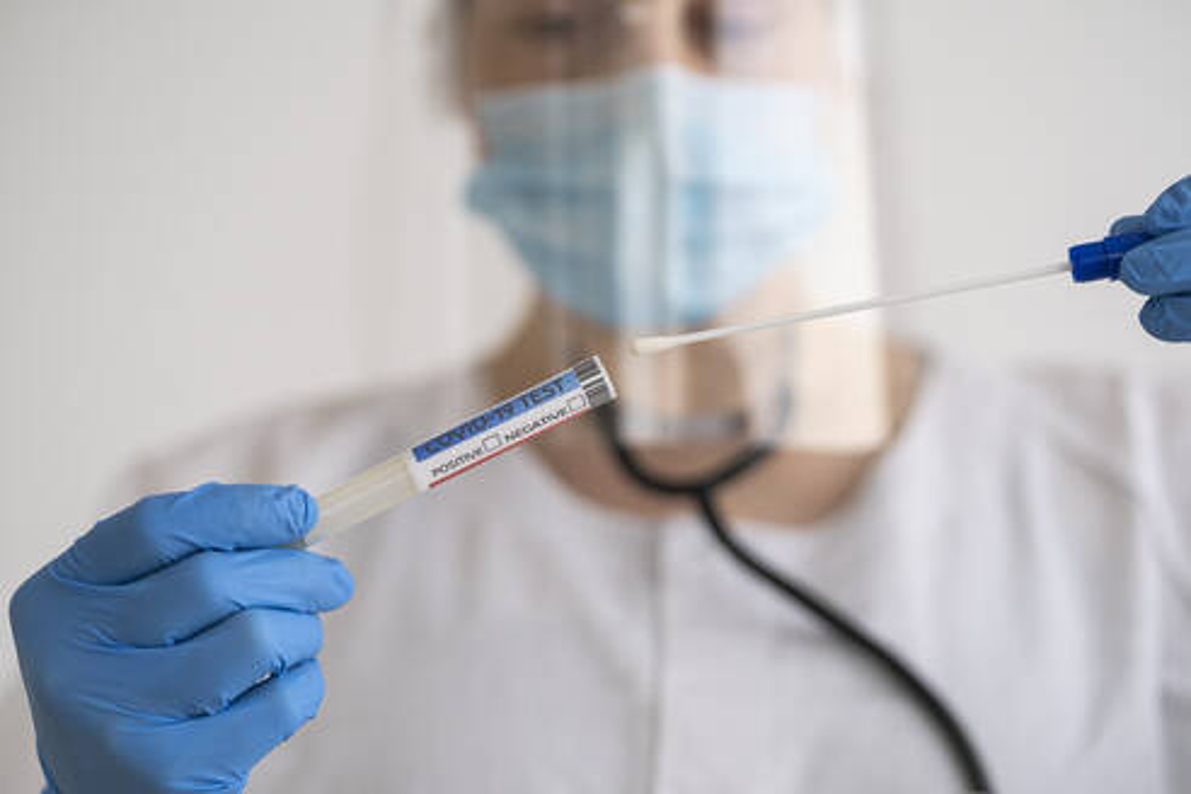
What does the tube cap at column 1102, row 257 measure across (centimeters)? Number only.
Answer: 1.1
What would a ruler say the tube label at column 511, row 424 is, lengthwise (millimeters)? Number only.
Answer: 59
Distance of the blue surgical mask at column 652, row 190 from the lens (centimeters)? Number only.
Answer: 52.2
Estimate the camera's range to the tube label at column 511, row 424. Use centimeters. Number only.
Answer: 39.1
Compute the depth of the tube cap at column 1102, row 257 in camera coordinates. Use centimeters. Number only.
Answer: 40.1
